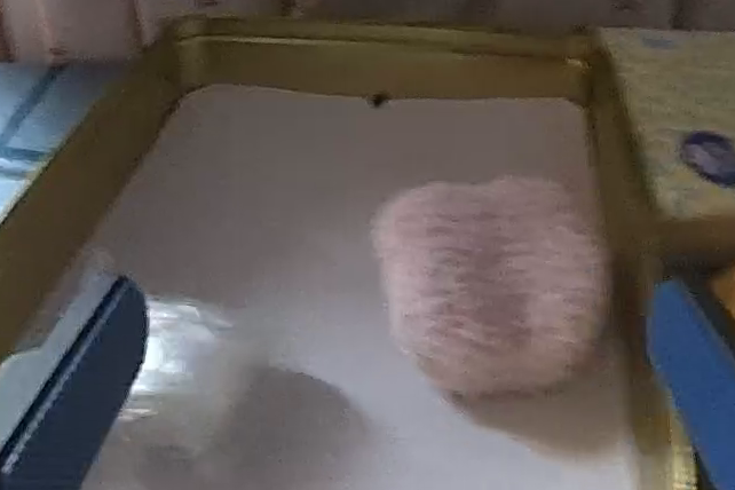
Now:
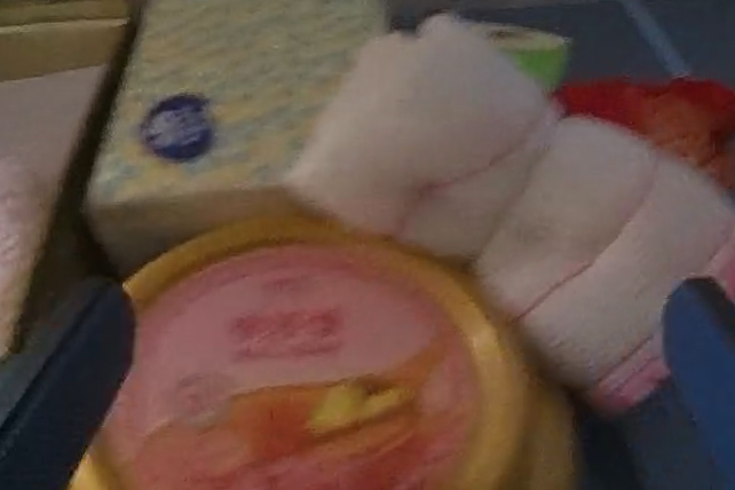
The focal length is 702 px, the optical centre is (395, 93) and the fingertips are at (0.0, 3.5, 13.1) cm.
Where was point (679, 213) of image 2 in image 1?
out of view
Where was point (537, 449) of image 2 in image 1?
out of view
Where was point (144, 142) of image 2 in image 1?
[692, 169]
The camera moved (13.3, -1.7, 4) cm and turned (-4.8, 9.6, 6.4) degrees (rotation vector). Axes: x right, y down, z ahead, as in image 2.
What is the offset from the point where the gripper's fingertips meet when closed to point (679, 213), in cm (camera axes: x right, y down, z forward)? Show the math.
Match in image 1: out of view, so can't triangulate
Estimated depth ≈ 13.3 cm
Right of the camera ≈ 5.8 cm
Down from the camera ≈ 2.4 cm
From the fingertips = (right, down, depth) − fingertips = (5.8, 2.4, 13.3) − (0.0, 3.5, 13.1) = (5.8, -1.1, 0.2) cm
Is that point where the fingertips would close? no
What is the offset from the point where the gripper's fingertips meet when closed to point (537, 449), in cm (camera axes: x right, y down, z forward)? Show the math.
Match in image 1: out of view, so can't triangulate
Estimated depth ≈ 12.6 cm
Right of the camera ≈ 2.9 cm
Down from the camera ≈ 7.2 cm
From the fingertips = (right, down, depth) − fingertips = (2.9, 7.2, 12.6) − (0.0, 3.5, 13.1) = (2.9, 3.7, -0.5) cm
Is that point where the fingertips would close? no
